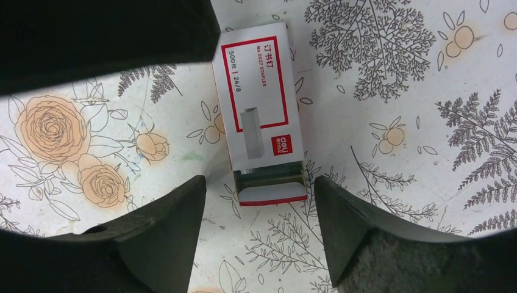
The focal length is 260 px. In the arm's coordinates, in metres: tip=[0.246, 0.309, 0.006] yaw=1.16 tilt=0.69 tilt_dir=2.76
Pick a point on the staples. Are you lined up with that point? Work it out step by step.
Staples: at (270, 176)
Spot straight below the gripper: (259, 181)
Error right in the picture ≈ 0.006 m
Error up in the picture ≈ 0.003 m
Picture right, in the arm's axes = (cos(yaw), sin(yaw)) = (cos(1.16), sin(1.16)) = (0.399, 0.917)
Picture up, in the arm's axes = (-sin(yaw), cos(yaw)) = (-0.917, 0.399)
Move = error right × picture right + error up × picture up = 0.006 × (0.399, 0.917) + 0.003 × (-0.917, 0.399) = (0.000, 0.007) m
New position = tip + move = (0.246, 0.309) + (0.000, 0.007) = (0.246, 0.316) m
Length of the move = √(0.000² + 0.007²) = 0.007 m
Lined up (within 0.02 m)? 0.007 < 0.02, so yes
